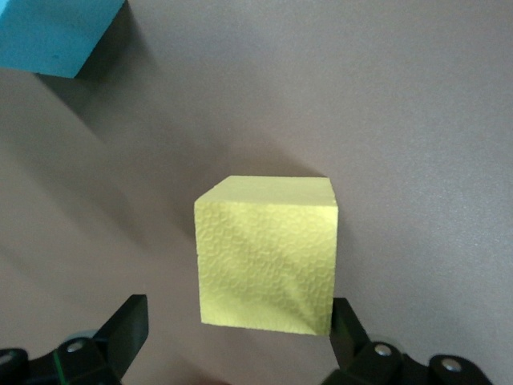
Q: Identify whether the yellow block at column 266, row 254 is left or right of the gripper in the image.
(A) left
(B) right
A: B
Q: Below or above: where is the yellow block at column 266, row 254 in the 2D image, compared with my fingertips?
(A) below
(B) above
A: B
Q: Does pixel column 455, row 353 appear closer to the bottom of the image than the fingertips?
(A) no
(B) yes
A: B
